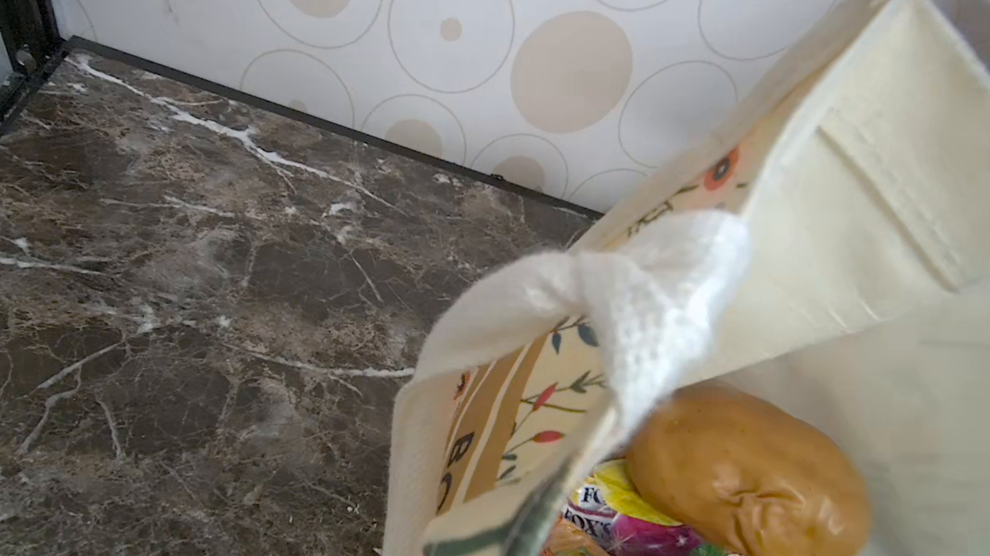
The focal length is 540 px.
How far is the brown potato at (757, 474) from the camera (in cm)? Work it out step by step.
Actual span ≈ 5.6 cm
Edges: (719, 544), (790, 415)
Apparent span = √((790 − 719)² + (544 − 415)²) = 147 px
Distance from the camera = focal length × actual span ÷ apparent span = 540 × 5.6 ÷ 147 = 20.6 cm
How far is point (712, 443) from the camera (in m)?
0.215
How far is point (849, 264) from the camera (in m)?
0.143
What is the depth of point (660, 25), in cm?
43.5
